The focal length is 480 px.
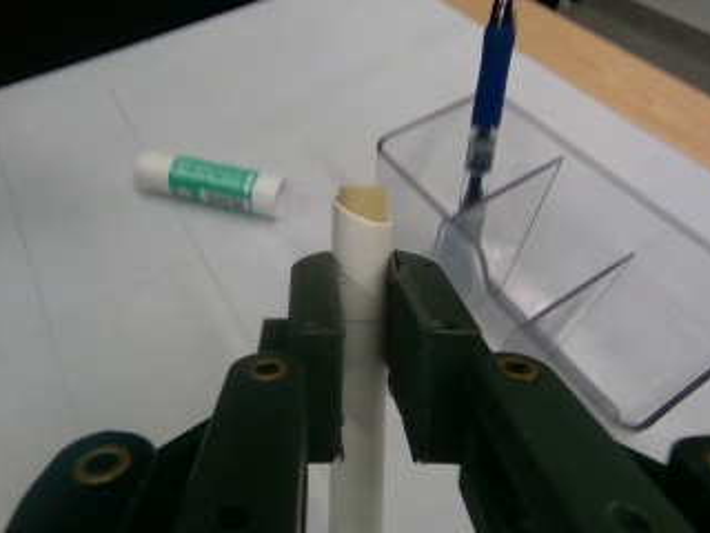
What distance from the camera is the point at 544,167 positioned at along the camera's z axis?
186mm

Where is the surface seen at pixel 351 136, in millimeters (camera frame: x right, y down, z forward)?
(-3, -92, 342)

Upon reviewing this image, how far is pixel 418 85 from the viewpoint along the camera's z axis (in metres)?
0.37

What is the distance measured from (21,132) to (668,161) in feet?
1.50

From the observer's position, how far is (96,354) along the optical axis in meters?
0.24

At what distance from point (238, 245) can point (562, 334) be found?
0.595 feet

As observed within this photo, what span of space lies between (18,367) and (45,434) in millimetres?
43

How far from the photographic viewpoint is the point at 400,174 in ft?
0.58

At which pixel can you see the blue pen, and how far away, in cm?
(491, 92), 19.6 cm

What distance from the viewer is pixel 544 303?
0.26m

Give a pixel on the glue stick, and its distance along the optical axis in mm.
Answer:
(209, 183), 286 mm

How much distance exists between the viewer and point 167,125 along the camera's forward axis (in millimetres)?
349

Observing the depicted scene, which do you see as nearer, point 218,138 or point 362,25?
point 218,138

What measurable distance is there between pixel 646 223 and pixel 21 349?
0.967ft

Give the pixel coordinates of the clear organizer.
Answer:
(562,276)

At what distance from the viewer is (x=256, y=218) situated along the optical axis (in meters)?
0.30

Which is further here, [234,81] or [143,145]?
[234,81]

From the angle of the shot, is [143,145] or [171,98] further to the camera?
[171,98]

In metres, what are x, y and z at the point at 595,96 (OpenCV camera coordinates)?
(0.191, -0.135, 0.397)

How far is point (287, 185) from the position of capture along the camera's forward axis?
0.30m

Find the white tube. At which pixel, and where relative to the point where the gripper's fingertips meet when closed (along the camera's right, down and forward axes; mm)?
(360, 267), offset (1, -6, -22)
